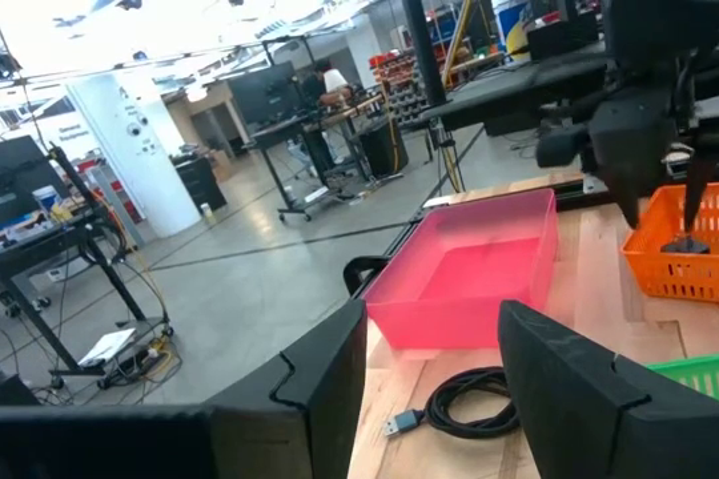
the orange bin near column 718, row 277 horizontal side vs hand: right
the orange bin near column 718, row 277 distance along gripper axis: 236 mm
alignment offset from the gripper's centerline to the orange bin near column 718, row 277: right: 264 mm, then down: 96 mm
